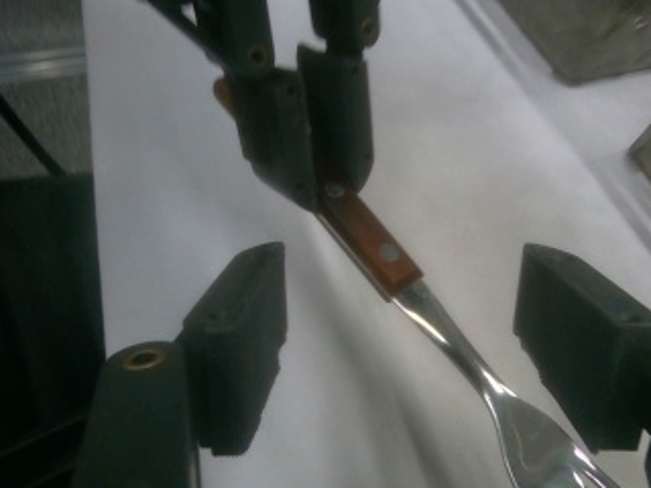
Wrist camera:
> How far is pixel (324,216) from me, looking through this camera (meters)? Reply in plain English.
Along the camera's viewing axis, pixel (324,216) is 0.135 m out.
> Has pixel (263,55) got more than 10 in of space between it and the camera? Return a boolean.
false
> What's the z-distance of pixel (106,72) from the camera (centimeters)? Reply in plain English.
The distance between the lens and pixel (106,72) is 22.2 cm.
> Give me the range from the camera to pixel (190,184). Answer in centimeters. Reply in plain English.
Pixel (190,184) sits 19.1 cm from the camera.
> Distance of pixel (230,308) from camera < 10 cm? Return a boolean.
true
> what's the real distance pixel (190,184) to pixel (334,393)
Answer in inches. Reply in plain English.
In the real scene, pixel (190,184) and pixel (334,393) are separated by 4.1 in, point to point.
